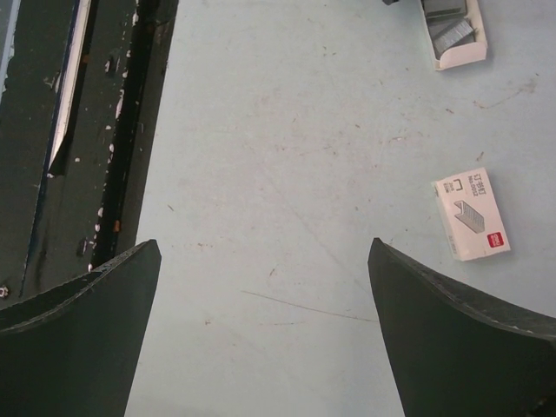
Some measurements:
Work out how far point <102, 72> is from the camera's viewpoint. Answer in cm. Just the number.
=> 31.1
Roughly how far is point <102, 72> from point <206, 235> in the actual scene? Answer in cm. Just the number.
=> 16.7
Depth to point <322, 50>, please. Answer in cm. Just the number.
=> 28.0
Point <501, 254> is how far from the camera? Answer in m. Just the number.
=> 0.250
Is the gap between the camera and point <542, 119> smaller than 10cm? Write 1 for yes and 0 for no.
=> 0
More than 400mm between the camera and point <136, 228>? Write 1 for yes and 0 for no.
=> 0
